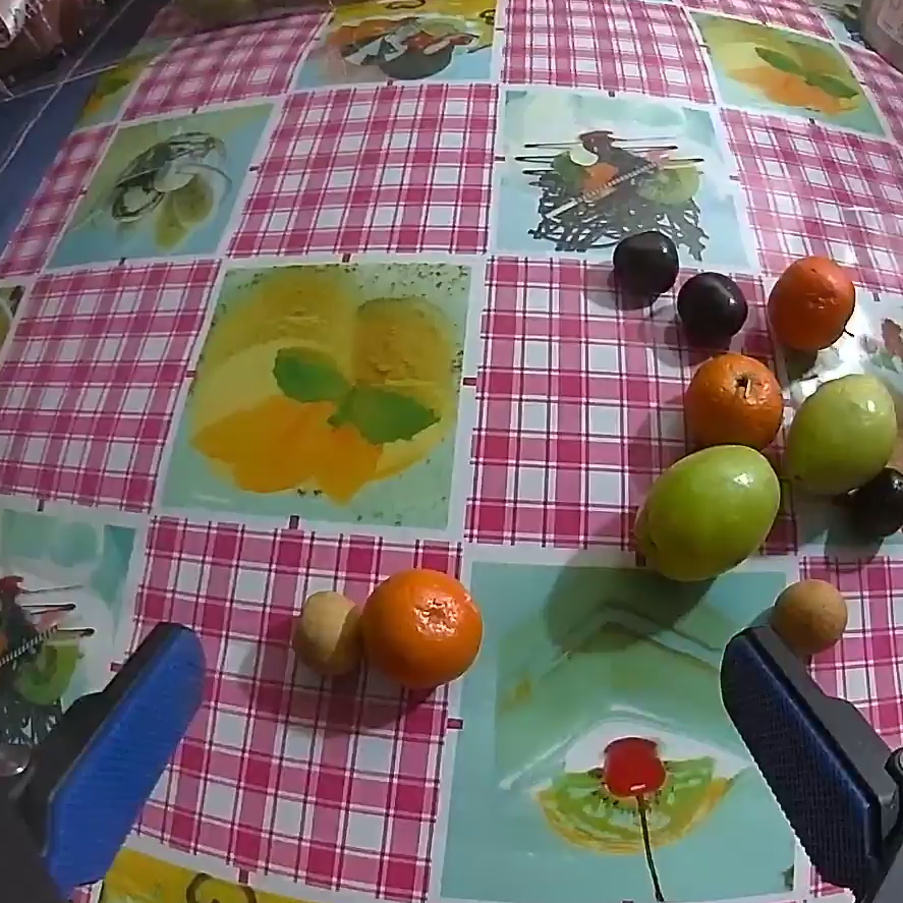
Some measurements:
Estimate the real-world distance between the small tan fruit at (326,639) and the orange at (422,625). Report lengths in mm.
33 millimeters
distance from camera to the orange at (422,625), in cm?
17.1 centimeters
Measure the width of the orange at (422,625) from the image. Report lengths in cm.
3.5 centimeters
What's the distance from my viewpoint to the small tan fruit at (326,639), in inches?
7.1 inches
